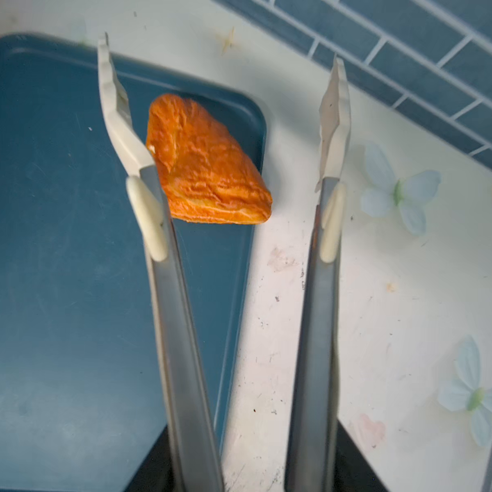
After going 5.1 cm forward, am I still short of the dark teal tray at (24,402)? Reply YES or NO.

YES

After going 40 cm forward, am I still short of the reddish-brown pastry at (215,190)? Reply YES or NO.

NO

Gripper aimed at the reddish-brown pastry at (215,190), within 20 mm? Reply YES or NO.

NO

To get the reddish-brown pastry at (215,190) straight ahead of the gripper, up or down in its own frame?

up

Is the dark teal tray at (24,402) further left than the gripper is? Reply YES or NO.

YES

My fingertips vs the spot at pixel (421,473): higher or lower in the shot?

higher

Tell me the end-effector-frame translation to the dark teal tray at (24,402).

left 19.2 cm; down 12.4 cm; forward 10.2 cm

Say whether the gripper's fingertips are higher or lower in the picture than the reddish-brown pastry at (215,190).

lower

